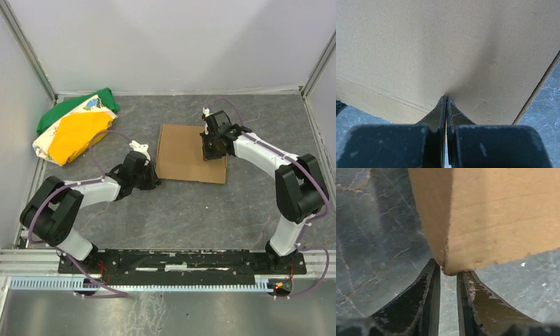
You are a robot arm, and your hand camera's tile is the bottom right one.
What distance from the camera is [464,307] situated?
8.9 centimetres

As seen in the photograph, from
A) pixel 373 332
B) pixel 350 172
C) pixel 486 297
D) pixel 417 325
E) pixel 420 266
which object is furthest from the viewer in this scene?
pixel 420 266

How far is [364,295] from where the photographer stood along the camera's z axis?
148mm

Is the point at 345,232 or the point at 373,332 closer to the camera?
the point at 373,332

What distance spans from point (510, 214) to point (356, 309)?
9.1cm

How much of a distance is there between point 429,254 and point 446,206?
5.0 centimetres

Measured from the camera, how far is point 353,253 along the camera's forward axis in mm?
140

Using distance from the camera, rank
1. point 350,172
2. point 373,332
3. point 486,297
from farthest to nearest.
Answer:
point 350,172
point 486,297
point 373,332

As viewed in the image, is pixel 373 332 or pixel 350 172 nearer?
pixel 373 332

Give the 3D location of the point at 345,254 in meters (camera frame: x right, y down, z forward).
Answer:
(-0.050, 0.001, 0.139)

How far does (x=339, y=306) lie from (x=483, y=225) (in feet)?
0.27

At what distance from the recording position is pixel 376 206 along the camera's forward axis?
139 mm

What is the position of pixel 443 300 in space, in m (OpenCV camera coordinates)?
(-0.003, 0.028, 0.168)

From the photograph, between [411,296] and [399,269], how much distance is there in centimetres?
5.7

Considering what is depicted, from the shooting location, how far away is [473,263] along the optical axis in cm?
13.1

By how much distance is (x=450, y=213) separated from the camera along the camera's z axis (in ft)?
0.36

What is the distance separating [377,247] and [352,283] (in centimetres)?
2.1

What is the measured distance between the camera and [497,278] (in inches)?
7.14

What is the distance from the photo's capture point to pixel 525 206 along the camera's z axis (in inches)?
4.72

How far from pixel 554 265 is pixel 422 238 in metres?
0.10

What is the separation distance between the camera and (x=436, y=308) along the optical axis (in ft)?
0.38

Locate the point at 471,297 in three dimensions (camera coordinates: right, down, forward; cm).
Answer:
(0.8, 1.5, 9.5)

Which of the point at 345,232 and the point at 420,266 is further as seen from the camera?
the point at 420,266
